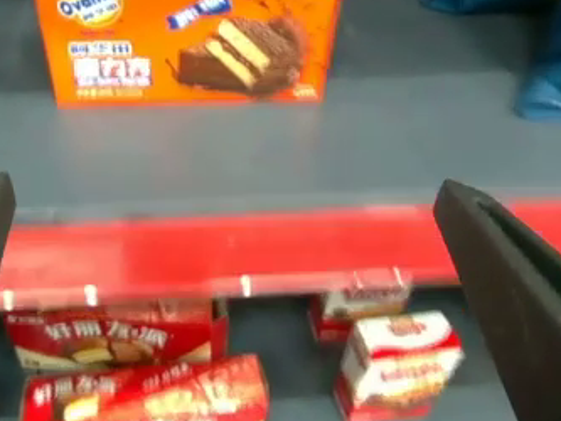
Q: What depth would a depth sensor at the camera report for pixel 302,349? [centimetres]
A: 70.1 cm
Q: Distance, pixel 226,320 to pixel 477,174? [centimetres]
A: 36.7 cm
Q: In this picture, how far from the camera is pixel 63,221? [centimetres]
A: 28.4 cm
Q: Distance of pixel 226,320 from the lens? [centimetres]
A: 63.2 cm
